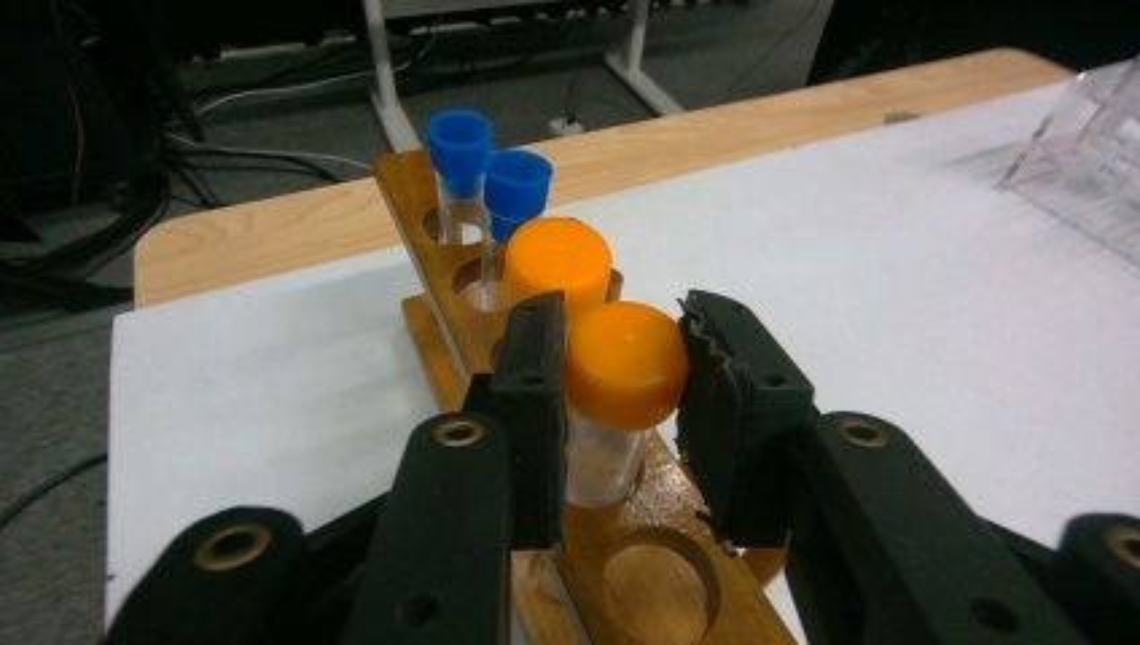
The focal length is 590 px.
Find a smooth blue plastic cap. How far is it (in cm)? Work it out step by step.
Location: (458, 127)
Edges: (459, 111), (459, 178)
Size in pixels = 178 - 111 = 67 px
Real size ≈ 1.8 cm
Distance from the camera = focal length × real size / size in pixels = 590 × 1.8 / 67 = 15.9 cm
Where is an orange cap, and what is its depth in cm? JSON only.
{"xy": [627, 361], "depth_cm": 9.1}
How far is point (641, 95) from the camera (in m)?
1.715
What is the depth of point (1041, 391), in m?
0.263
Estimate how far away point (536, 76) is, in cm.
181.6
